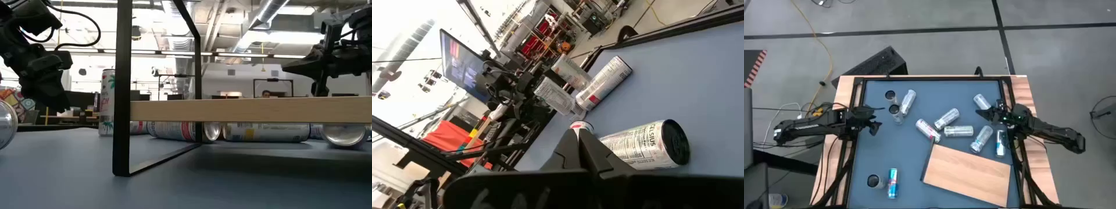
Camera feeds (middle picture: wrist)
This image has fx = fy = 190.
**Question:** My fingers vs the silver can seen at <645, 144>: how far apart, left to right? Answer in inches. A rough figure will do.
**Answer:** right: 3

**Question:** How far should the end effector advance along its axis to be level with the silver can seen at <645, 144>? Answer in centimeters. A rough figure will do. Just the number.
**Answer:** 9

